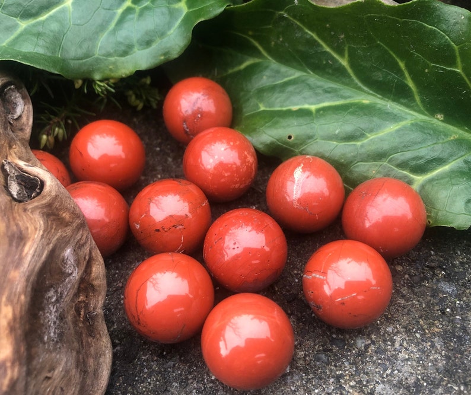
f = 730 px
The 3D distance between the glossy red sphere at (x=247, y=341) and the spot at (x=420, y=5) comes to 4 inches.
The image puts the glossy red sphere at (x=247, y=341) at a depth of 6 inches.
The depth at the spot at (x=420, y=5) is 7 inches.
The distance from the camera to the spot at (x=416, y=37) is 7 inches.
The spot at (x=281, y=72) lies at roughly 8 inches from the camera.
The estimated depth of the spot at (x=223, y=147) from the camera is 7 inches.
